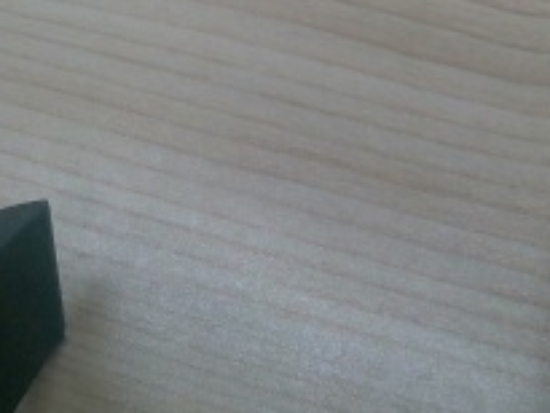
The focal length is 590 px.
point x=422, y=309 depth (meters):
0.102
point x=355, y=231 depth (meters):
0.108
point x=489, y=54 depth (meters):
0.121
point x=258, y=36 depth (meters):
0.125
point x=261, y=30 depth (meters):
0.125
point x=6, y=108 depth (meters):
0.118
